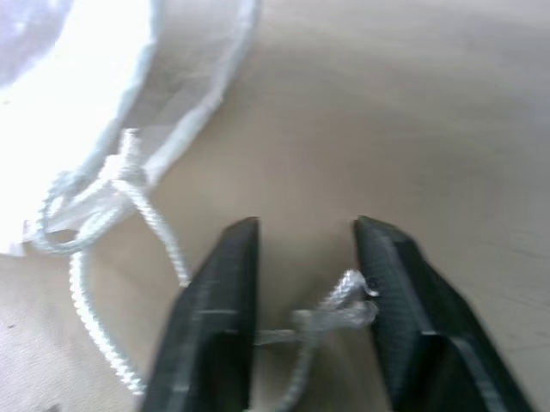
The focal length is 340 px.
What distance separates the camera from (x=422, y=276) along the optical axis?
7.0cm

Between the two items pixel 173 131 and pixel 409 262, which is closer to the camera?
pixel 409 262

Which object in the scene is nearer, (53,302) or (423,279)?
(423,279)

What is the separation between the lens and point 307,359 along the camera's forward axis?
0.283 feet

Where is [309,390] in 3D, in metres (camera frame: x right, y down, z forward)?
(0.008, 0.044, 0.082)

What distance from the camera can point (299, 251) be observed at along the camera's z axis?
9.6 centimetres

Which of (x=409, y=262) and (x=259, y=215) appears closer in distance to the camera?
(x=409, y=262)

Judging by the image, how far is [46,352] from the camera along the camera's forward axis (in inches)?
3.57

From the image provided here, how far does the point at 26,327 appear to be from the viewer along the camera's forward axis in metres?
0.094

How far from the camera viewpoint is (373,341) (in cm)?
7.8

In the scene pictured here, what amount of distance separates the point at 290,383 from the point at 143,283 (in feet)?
0.152

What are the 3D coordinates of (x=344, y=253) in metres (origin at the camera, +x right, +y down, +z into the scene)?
(0.019, 0.012, 0.094)

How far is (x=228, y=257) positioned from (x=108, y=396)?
49mm

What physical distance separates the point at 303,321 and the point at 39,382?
0.071m

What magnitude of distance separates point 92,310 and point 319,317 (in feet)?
0.199

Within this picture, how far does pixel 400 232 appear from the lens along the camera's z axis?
84mm

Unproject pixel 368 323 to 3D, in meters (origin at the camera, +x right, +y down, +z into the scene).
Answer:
(0.023, 0.028, 0.082)

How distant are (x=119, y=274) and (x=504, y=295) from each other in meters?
0.105

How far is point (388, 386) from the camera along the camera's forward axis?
7.3cm

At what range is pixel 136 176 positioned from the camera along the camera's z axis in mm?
85
